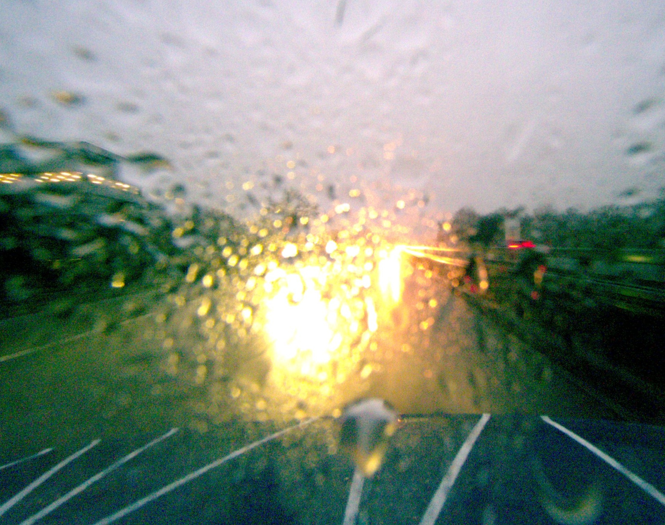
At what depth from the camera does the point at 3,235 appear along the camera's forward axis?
1243 inches

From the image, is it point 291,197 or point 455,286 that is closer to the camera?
point 455,286

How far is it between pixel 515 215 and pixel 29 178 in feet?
248

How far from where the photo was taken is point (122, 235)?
3767cm

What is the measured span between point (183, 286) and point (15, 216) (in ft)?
80.1

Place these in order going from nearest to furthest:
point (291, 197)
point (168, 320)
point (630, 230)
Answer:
1. point (168, 320)
2. point (630, 230)
3. point (291, 197)

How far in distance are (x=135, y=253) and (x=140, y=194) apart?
3416cm

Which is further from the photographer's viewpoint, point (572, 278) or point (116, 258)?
point (116, 258)

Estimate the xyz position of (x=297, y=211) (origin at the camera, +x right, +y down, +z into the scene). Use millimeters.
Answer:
(-4253, -6870, 45182)

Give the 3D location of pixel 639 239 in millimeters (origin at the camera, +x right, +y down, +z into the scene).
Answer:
(30151, -2175, 28762)

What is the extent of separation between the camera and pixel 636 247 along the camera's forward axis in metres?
29.2

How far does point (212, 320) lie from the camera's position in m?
8.44

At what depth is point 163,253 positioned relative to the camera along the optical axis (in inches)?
1842

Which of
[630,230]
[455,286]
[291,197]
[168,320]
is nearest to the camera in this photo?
[168,320]

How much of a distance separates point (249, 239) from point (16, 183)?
3608 centimetres

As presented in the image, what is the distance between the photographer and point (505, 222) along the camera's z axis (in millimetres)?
48325

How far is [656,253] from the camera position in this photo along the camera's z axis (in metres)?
24.0

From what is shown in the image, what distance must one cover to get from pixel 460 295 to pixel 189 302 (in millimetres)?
8760

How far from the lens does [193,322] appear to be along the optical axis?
838 cm

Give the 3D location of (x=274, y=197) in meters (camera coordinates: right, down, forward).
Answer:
(-7.27, -8.55, 44.66)

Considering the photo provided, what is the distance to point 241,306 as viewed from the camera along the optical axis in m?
10.3

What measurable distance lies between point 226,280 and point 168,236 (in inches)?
1327
